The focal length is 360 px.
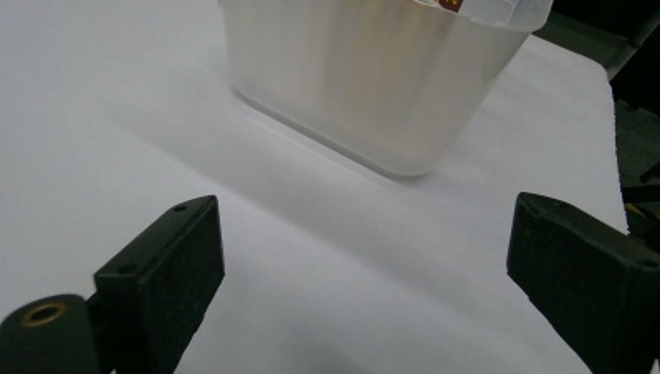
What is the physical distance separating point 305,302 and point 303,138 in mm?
97

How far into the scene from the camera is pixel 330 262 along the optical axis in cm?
15.8

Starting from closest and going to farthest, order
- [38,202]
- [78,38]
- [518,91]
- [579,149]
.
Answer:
[38,202] → [78,38] → [579,149] → [518,91]

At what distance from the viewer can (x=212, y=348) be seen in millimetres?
126

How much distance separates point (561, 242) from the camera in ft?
0.251

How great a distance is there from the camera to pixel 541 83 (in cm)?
32.2

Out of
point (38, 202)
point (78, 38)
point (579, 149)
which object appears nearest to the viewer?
point (38, 202)

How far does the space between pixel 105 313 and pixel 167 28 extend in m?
0.240

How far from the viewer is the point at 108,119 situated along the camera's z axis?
0.184 m

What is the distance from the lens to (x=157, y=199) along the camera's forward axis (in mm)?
160

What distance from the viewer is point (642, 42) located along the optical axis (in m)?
1.318

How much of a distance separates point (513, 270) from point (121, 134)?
0.181 metres

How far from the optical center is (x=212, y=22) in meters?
0.268

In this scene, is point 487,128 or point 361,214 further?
point 487,128

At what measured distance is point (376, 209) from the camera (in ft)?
0.602

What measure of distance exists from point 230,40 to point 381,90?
0.083 meters

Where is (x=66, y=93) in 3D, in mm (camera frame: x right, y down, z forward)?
(-138, -49, 190)

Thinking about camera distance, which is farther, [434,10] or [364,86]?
[364,86]

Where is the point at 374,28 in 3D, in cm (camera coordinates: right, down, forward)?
(1.8, -6.2, 14.0)

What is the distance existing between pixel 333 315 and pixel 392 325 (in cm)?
2.5

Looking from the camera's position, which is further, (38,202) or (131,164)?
(131,164)

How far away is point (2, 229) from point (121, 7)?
0.185 meters

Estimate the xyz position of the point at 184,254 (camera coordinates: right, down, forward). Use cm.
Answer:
(-3.0, 1.4, 7.5)
